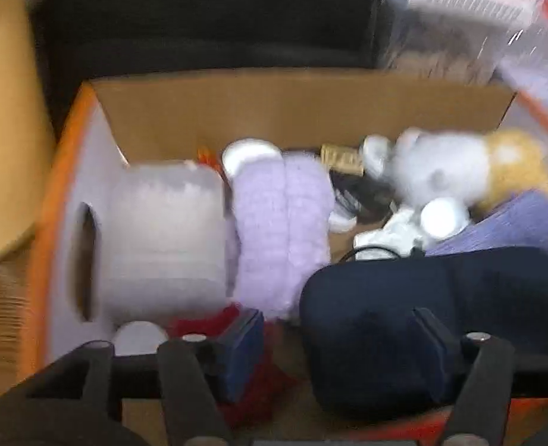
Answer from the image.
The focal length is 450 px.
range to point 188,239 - 21.9 centimetres
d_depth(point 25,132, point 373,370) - 5.8 centimetres
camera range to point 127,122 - 27.6 centimetres
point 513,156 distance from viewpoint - 26.5 centimetres
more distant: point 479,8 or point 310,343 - point 479,8
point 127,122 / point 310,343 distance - 18.5 centimetres
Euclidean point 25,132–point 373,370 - 22.9 centimetres
